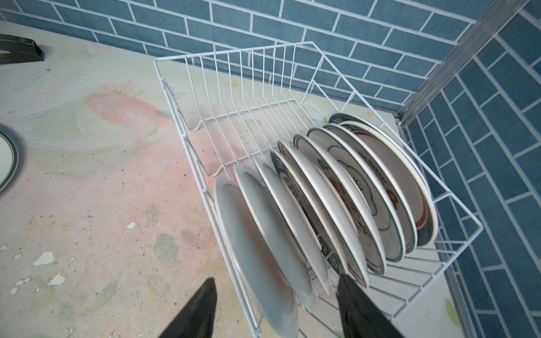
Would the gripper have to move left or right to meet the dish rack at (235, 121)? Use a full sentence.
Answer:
The dish rack at (235, 121) is positioned to the gripper's left.
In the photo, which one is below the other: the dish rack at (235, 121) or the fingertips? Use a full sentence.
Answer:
The fingertips appear below the dish rack at (235, 121) in the photo.
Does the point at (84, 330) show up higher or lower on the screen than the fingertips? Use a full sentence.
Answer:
In the picture, the point at (84, 330) appears lower than the fingertips.
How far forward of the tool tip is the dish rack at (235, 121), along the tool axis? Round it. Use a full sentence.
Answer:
The axial distance from the jaws to the dish rack at (235, 121) is 38 cm.
